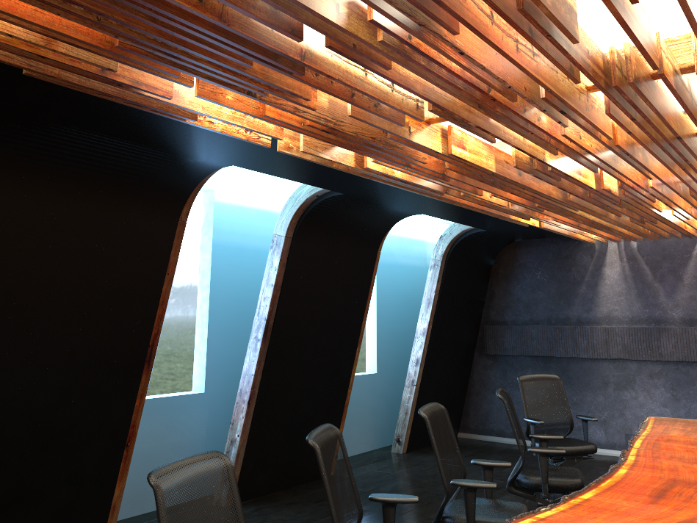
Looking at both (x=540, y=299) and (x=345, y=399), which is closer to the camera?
(x=345, y=399)

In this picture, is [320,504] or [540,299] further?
[540,299]

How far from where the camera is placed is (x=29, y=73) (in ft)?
9.42

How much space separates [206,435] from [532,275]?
5.51m

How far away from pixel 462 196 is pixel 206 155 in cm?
239

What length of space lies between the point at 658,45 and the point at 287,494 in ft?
19.6

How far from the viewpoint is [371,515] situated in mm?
6557

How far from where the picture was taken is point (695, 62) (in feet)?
9.24

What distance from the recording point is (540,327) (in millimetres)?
10015

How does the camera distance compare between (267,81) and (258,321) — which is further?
(258,321)

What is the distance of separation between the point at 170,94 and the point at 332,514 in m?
2.28

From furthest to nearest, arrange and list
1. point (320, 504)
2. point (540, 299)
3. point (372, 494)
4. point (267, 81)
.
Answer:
point (540, 299) → point (320, 504) → point (372, 494) → point (267, 81)

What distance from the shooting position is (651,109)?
355 centimetres

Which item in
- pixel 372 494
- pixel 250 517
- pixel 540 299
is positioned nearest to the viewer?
pixel 372 494

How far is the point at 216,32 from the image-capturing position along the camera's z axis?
2409mm

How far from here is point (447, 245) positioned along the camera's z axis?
9.21 m

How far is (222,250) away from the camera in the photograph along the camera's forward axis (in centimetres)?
750

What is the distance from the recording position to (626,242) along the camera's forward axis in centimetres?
933

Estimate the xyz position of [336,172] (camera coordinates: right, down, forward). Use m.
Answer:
(-0.11, -0.75, 5.38)

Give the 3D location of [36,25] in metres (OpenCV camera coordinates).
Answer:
(-1.19, -0.89, 2.35)

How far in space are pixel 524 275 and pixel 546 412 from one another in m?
3.29

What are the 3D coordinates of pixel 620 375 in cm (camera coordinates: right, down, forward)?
(382, 158, 931)

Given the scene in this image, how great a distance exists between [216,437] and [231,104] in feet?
16.2
